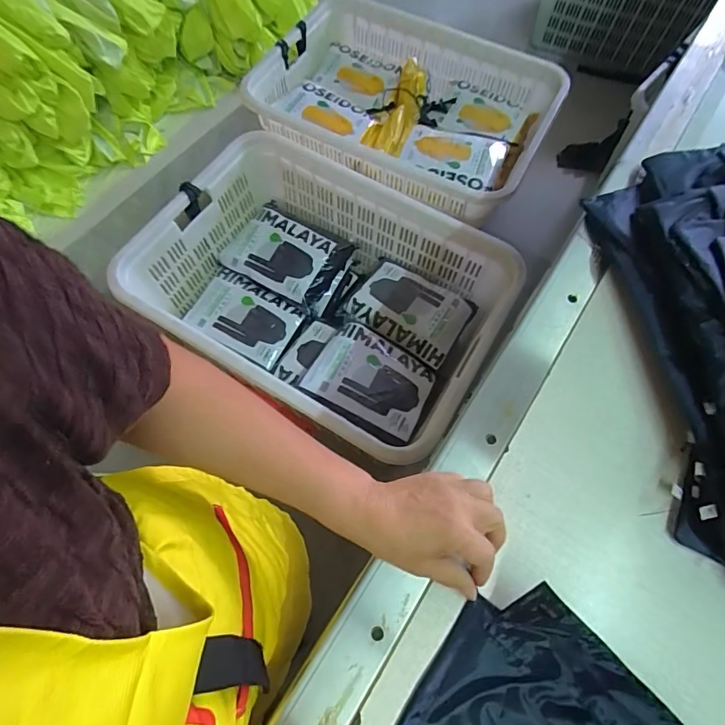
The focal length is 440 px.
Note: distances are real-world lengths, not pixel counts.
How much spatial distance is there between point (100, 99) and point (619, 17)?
2.036m

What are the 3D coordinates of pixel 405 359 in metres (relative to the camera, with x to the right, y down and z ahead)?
(0.105, -0.006, 1.095)

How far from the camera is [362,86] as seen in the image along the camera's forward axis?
4.590 feet

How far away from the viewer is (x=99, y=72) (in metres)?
1.369

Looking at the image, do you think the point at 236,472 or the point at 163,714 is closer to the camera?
the point at 163,714

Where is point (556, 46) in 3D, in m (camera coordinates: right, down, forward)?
(0.894, -1.459, 2.053)

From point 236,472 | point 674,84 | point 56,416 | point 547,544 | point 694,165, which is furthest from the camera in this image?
point 674,84

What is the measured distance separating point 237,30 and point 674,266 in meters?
1.736

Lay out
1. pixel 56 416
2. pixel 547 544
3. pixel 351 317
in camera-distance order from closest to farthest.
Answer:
1. pixel 56 416
2. pixel 547 544
3. pixel 351 317

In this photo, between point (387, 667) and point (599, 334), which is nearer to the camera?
point (387, 667)

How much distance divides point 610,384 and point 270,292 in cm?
94.5

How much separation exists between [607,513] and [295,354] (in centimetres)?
85.4

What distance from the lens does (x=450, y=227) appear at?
1070mm

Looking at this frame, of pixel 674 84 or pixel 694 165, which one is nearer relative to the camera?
pixel 694 165

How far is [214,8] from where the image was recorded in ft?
4.993

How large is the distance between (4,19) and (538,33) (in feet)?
6.643

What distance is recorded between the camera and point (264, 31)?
1599mm

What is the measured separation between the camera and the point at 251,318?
119.9 cm

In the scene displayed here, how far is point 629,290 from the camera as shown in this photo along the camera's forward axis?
467 millimetres

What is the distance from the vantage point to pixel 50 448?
0.169 meters

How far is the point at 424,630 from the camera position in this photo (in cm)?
35.6

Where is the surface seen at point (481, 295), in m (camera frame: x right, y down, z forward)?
(0.314, -0.177, 1.174)

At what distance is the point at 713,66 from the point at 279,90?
116.4 cm
